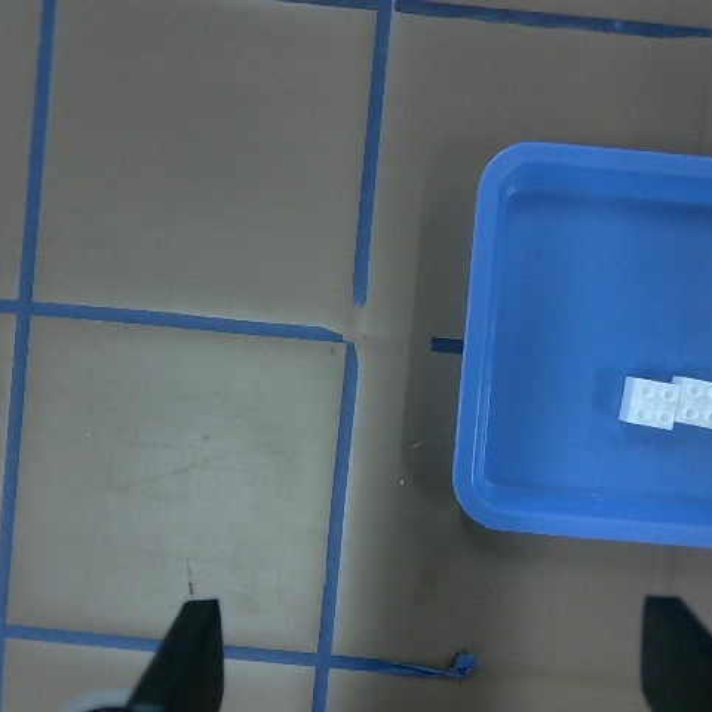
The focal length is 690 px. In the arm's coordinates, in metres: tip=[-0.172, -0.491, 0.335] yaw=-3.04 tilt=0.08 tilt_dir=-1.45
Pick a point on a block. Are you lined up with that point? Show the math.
Block: at (650, 401)
Spot straight below the gripper: (400, 424)
Error right in the picture ≈ 0.175 m
Error up in the picture ≈ 0.018 m
Picture right, in the arm's axes = (cos(yaw), sin(yaw)) = (cos(-3.04), sin(-3.04)) = (-0.995, -0.101)
Picture up, in the arm's axes = (-sin(yaw), cos(yaw)) = (0.101, -0.995)
Move = error right × picture right + error up × picture up = 0.175 × (-0.995, -0.101) + 0.018 × (0.101, -0.995) = (-0.172, -0.036) m
New position = tip + move = (-0.172, -0.491) + (-0.172, -0.036) = (-0.344, -0.527) m
Length of the move = √((-0.172)² + (-0.036)²) = 0.176 m
Lined up (within 0.02 m)? 0.176 ≥ 0.02, so no
